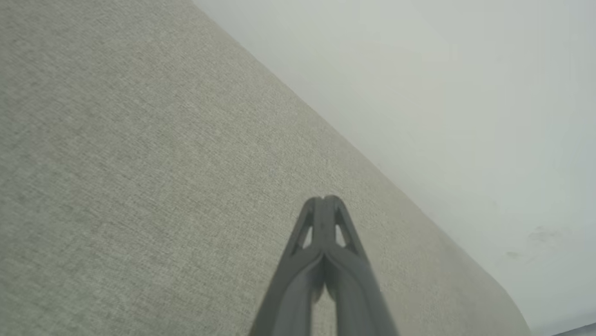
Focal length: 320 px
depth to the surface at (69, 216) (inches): 6.6
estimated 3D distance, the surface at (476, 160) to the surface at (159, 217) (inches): 25.9
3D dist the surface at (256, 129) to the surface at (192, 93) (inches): 2.5
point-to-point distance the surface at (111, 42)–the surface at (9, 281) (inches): 7.3
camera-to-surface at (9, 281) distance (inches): 5.5
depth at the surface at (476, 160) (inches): 25.7
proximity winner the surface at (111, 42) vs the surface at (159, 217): surface at (159, 217)
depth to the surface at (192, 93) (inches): 11.1
